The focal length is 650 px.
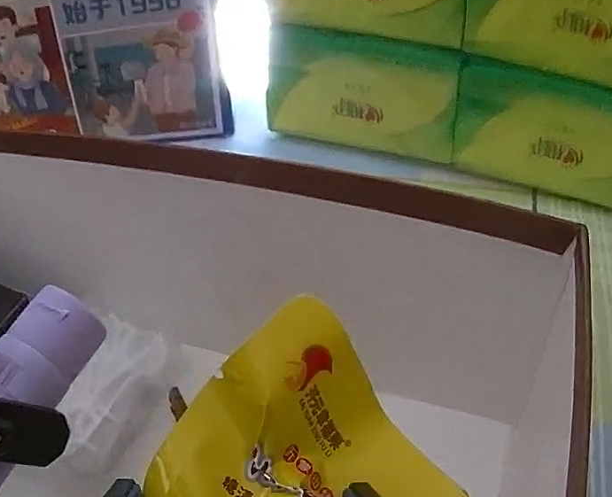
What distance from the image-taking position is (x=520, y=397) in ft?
0.90

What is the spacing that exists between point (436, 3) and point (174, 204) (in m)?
0.21

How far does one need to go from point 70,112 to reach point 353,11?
0.21 meters

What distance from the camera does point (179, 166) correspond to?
255mm

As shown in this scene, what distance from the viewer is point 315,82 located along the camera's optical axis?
1.434 ft

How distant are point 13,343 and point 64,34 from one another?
0.28 meters

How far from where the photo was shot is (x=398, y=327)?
273 millimetres

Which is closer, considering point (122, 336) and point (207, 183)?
point (207, 183)

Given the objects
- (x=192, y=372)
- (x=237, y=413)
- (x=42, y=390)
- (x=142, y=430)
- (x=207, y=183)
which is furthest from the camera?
(x=192, y=372)

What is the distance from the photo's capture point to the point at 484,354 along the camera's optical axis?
0.27 meters

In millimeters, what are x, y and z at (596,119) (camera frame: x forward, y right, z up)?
(373, 177, 82)

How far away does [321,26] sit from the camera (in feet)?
1.35

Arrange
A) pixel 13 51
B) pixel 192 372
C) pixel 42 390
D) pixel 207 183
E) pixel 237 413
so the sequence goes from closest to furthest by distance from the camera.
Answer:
pixel 237 413, pixel 42 390, pixel 207 183, pixel 192 372, pixel 13 51

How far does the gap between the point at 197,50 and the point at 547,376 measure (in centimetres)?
31.2

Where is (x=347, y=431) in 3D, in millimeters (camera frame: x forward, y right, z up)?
(151, 10, -42)

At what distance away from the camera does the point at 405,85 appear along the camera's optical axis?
0.41 m

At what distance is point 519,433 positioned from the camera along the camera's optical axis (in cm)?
26.8

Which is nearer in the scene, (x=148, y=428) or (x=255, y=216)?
(x=255, y=216)

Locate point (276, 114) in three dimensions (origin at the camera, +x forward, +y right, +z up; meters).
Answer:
(0.461, -0.019, 0.094)

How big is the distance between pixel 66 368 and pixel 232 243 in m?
0.09

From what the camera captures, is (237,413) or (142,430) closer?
(237,413)

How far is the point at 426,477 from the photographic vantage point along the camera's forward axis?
6.07 inches

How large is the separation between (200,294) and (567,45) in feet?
0.83
